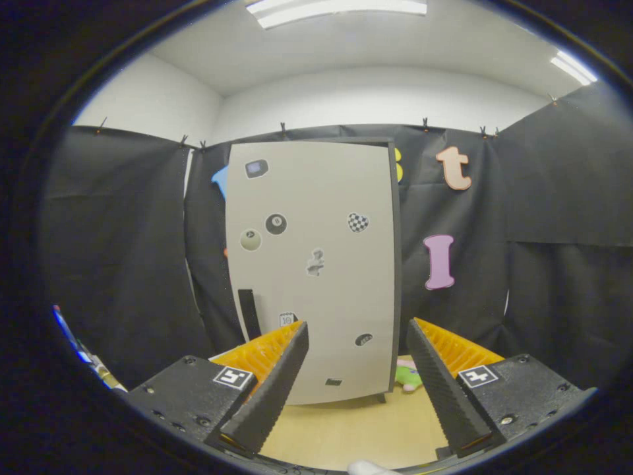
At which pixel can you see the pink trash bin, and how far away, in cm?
not in the image
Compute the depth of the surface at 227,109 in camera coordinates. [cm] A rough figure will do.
about 127 centimetres
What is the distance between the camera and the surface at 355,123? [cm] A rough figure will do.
about 101 centimetres
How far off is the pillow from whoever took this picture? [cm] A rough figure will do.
no pillow in this image
